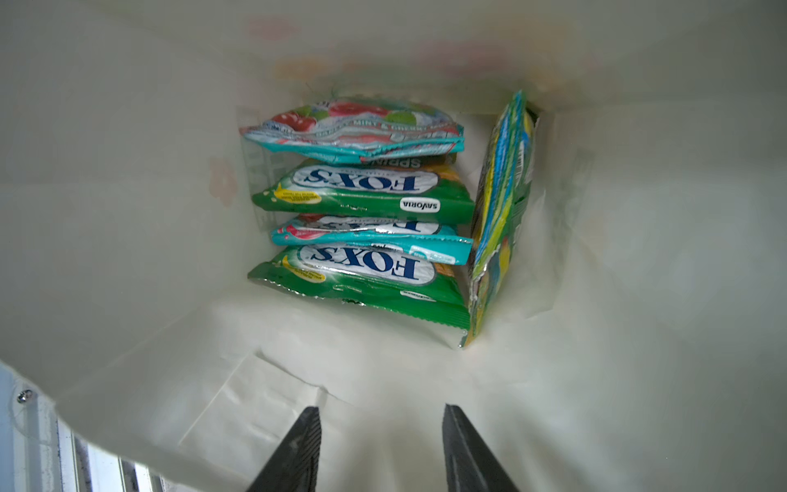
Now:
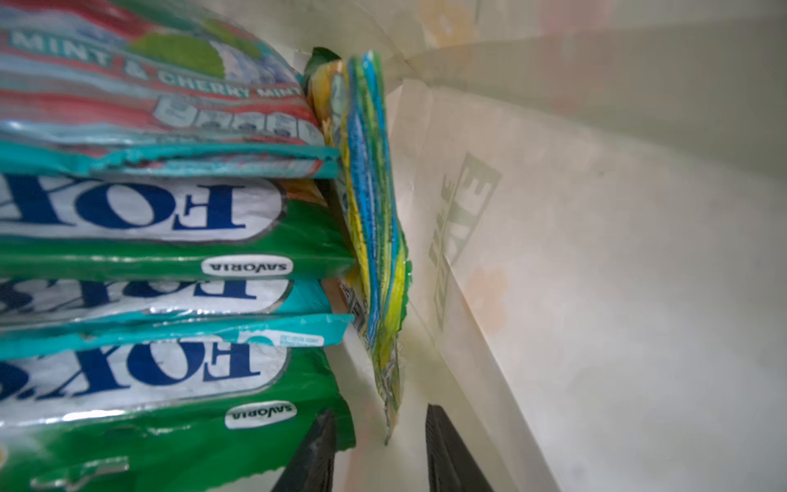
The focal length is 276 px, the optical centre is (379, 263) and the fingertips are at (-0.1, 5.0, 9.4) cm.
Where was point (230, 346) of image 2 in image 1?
[405, 262]
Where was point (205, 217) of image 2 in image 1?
[402, 187]
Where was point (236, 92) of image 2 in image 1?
[420, 129]
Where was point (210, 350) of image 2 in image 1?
[395, 263]
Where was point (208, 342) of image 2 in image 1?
[395, 259]
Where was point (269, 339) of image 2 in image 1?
[424, 254]
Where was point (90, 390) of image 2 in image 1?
[350, 264]
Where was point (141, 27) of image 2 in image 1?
[386, 112]
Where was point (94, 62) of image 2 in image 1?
[372, 125]
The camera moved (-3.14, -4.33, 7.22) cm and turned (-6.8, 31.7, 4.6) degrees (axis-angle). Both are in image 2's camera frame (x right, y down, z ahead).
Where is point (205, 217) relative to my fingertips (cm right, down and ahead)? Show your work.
Match in image 1: (402, 187)
Lens distortion: small, but non-square pixels can throw off triangulation
Depth ≈ 10.0 cm
Right of the camera = (x − centre x) × depth ÷ focal length = (205 − 379) × 10.0 ÷ 276 = -6.3 cm
Down from the camera = (y − centre y) × depth ÷ focal length = (217 − 263) × 10.0 ÷ 276 = -1.7 cm
From the fingertips = (right, down, depth) − fingertips = (-6.3, -1.7, 10.0) − (-0.1, 5.0, 9.4) = (-6.2, -6.7, 0.6) cm
Between the fingers? no
